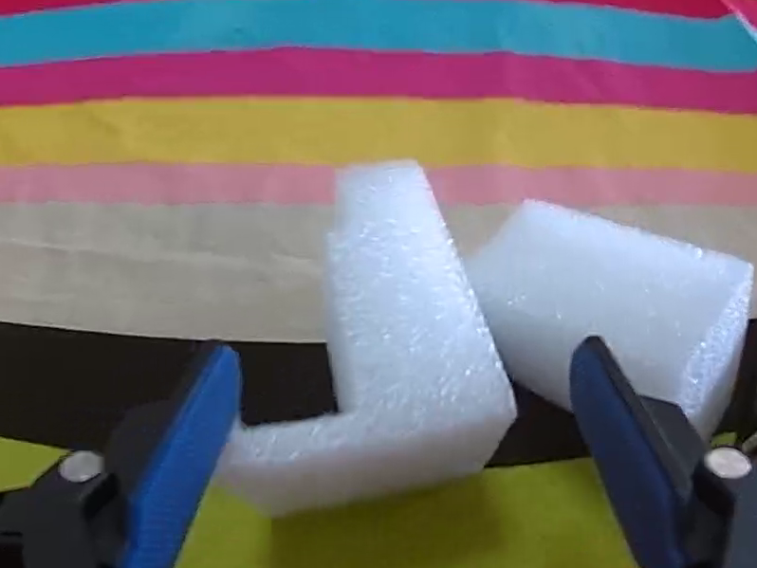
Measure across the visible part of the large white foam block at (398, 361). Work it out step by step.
True size ≈ 4.7 cm
Endpoints: (326, 332), (515, 410)
Apparent size = √((515 − 326)² + (410 − 332)²) = 204 px
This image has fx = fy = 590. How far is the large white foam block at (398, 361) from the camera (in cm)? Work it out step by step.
Depth = focal length × true size ÷ apparent size = 590 × 4.7 ÷ 204 = 13.6 cm
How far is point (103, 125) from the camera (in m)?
0.25
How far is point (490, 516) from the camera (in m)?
0.15
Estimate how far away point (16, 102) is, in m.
0.26
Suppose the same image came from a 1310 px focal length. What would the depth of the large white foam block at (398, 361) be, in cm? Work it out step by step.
Depth = focal length × true size ÷ apparent size = 1310 × 4.7 ÷ 204 = 30.2 cm
